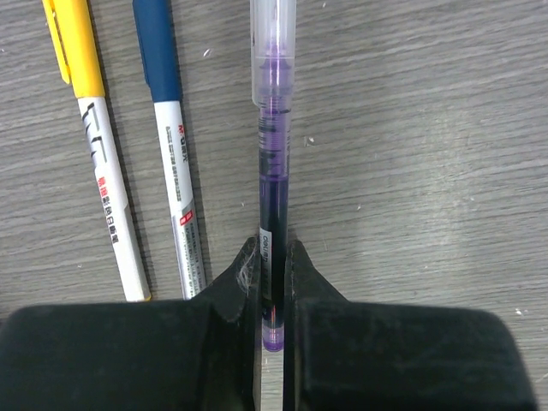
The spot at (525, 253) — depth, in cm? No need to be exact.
It's roughly 14 centimeters from the lens.
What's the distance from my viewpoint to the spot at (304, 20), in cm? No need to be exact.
13 centimeters from the camera.
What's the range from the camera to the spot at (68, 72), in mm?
129 millimeters.
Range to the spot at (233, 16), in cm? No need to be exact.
I'd estimate 13 centimeters.
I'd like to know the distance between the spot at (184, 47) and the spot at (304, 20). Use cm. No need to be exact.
My estimate is 5 centimeters.
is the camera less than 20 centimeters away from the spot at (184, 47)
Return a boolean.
true
